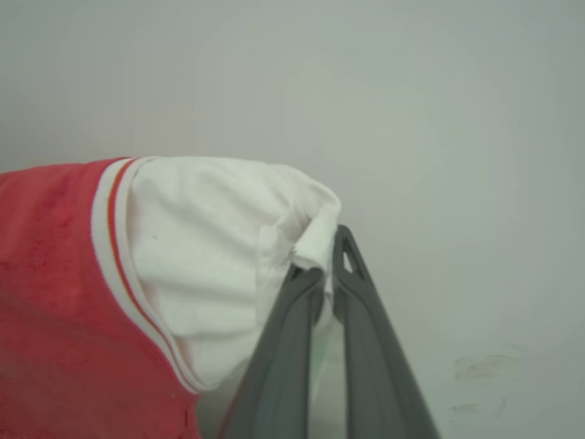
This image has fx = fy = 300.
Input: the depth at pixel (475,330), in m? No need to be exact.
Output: It's 0.30 metres away.
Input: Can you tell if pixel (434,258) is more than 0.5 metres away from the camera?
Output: No
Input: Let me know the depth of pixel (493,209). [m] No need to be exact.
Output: The camera is 0.27 metres from pixel (493,209).
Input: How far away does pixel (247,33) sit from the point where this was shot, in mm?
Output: The depth is 278 millimetres.
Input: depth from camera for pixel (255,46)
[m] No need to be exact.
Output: It's roughly 0.28 metres from the lens.
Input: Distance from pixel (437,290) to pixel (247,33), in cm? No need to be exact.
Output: Approximately 31 centimetres.
